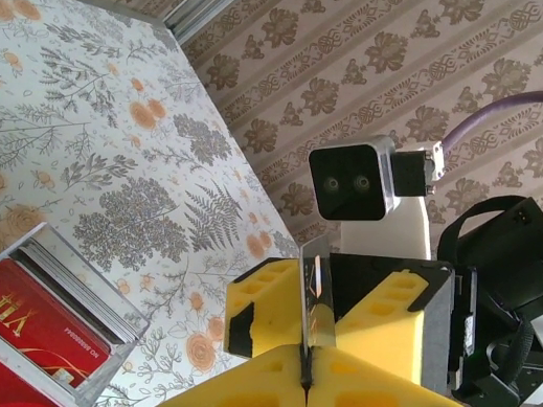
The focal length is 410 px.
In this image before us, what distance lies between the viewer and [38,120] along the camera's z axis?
398 mm

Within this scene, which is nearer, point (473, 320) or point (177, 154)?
point (473, 320)

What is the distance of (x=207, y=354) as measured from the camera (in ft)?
1.397

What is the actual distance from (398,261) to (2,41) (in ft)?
1.399

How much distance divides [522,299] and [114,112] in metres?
0.459

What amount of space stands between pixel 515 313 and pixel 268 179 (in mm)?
587

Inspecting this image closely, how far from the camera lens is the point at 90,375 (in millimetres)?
262

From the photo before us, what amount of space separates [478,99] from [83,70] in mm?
574

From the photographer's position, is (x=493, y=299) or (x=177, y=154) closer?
(x=493, y=299)

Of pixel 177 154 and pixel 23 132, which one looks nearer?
pixel 23 132

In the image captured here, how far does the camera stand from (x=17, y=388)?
228mm

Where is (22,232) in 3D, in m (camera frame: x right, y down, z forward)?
(-0.195, 0.023, 0.330)

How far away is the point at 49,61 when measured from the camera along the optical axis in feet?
1.474

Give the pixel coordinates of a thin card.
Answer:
(315, 290)

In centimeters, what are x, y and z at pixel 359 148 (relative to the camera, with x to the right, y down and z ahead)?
(4.3, -2.7, 19.8)

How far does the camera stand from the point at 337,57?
710 millimetres

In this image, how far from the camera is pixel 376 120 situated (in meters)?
0.707

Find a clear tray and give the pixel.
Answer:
[116,326]

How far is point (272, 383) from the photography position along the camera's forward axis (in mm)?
71
